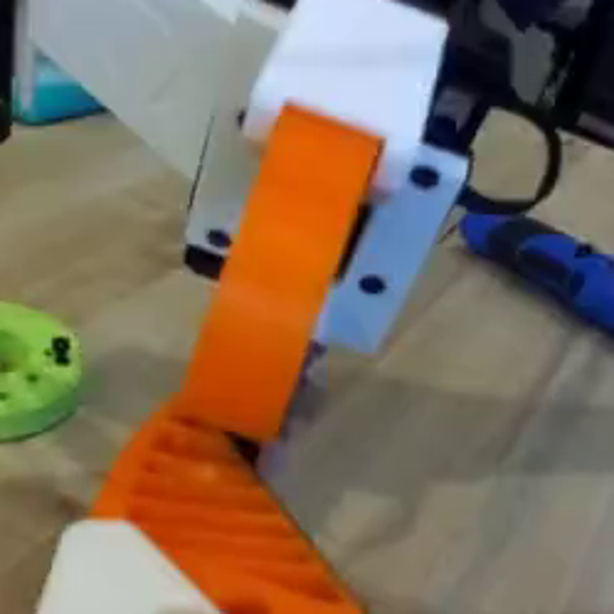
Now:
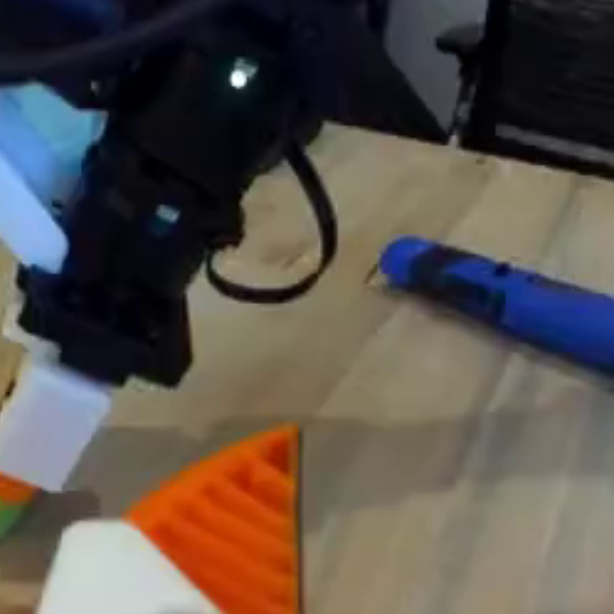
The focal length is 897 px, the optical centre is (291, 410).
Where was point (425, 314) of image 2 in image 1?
[498, 283]
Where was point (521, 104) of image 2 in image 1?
[609, 96]
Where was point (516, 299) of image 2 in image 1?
[594, 283]
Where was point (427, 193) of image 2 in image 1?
[513, 164]
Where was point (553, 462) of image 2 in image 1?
[608, 450]
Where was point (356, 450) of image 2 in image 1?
[412, 403]
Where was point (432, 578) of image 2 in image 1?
[474, 541]
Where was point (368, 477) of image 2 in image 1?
[421, 432]
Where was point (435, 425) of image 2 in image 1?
[494, 393]
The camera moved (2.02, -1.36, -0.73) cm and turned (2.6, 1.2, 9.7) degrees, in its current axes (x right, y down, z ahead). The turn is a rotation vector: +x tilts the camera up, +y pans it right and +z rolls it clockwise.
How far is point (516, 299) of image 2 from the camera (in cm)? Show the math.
Match in image 1: (594, 283)
Lens distortion: small
With the camera's turn undone = (594, 283) rotated by (-2.6, -1.2, -9.7) degrees = (549, 278)
Disparity in x = 549 − 516 = 33 px
Pixels from centre = 549 − 291 = 258 px
Depth = (focal length × move right − pixels from centre × move ahead) ÷ disparity = (897 × 2.02 − 258 × (-0.73)) ÷ 33 = (1811.94 − (-188.34)) ÷ 33 = 2000.28 ÷ 33 = 60.6 cm
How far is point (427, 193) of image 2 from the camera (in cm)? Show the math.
Match in image 1: (513, 164)
Lens distortion: small
With the camera's turn undone = (513, 164) rotated by (-2.6, -1.2, -9.7) degrees = (450, 176)
Disparity in x = 450 − 427 = 23 px
Pixels from centre = 450 − 291 = 159 px
Depth = (focal length × move right − pixels from centre × move ahead) ÷ disparity = (897 × 2.02 − 159 × (-0.73)) ÷ 23 = (1811.94 − (-116.07)) ÷ 23 = 1928.01 ÷ 23 = 83.8 cm
